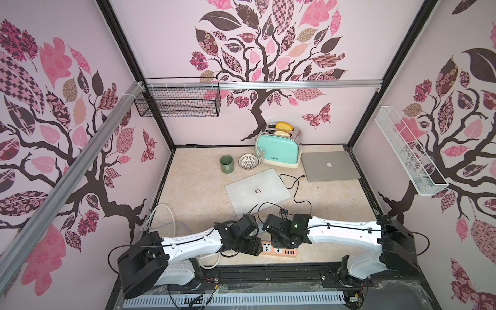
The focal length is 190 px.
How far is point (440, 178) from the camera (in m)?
0.667
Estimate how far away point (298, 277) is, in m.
0.765
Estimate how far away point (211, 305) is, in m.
0.709
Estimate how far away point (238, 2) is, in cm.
70.7
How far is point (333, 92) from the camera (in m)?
1.003
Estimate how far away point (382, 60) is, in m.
0.888
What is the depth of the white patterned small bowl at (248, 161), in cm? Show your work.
Actual span ≈ 11.6 cm
Edge pixels: (238, 161), (258, 161)
Apparent span = 258 - 238 = 20 px
Distance from the camera = focal length × actual span / apparent span = 190 × 11.6 / 20 = 110.2 cm
